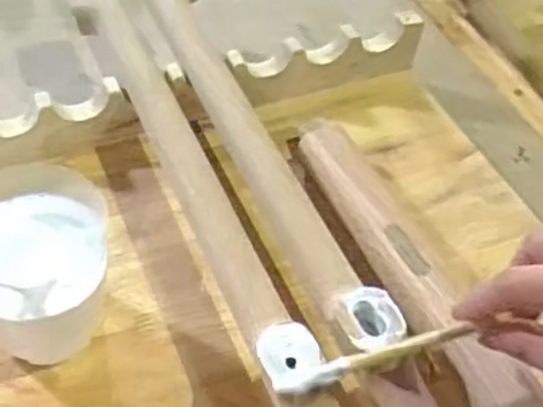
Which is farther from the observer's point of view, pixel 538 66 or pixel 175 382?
pixel 538 66

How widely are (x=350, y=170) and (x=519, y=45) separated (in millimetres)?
494

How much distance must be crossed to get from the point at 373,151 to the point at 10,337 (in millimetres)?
309

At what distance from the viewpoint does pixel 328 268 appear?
460 mm

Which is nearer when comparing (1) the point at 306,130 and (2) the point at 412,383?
(2) the point at 412,383

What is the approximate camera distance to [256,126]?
526 millimetres

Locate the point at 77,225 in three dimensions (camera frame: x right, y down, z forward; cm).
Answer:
(-11.5, 1.3, 45.3)

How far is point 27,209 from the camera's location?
1.469ft

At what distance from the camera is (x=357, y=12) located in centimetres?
75.4

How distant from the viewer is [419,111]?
636mm

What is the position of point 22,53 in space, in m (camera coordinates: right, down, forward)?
(-0.221, -0.133, 0.675)

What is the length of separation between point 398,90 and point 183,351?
296mm

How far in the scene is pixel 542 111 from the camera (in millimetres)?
727

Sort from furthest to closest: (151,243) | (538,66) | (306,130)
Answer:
(538,66)
(306,130)
(151,243)

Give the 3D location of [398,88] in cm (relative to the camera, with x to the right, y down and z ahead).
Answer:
(10.5, -9.6, 64.7)

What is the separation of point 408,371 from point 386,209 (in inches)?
5.08

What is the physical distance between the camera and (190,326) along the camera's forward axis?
0.49 m

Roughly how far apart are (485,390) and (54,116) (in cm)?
34.4

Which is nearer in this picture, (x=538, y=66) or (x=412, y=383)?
(x=412, y=383)

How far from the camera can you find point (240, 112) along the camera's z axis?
533 millimetres

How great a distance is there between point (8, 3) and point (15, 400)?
0.43 m

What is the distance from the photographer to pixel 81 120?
1.821ft

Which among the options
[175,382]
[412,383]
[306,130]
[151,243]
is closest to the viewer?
[412,383]
